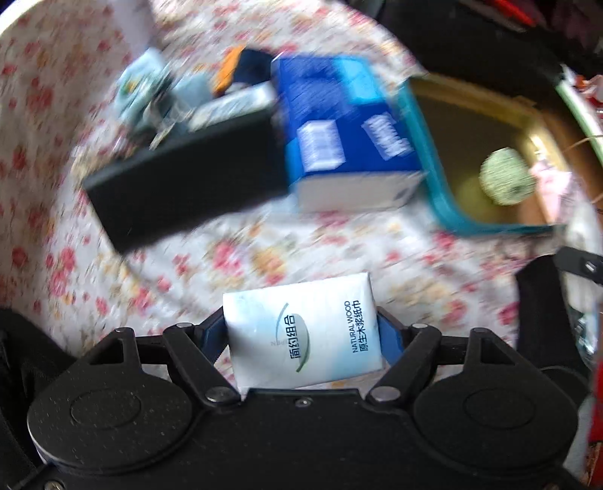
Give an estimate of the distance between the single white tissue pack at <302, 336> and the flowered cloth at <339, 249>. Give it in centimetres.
approx. 11.8 cm
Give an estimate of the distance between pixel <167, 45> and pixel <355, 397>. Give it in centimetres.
approx. 52.2 cm
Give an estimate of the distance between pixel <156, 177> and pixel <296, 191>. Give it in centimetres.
approx. 10.8 cm
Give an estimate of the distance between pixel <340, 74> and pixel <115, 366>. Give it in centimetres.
approx. 26.0 cm
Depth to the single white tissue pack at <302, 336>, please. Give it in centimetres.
approx. 11.7 cm
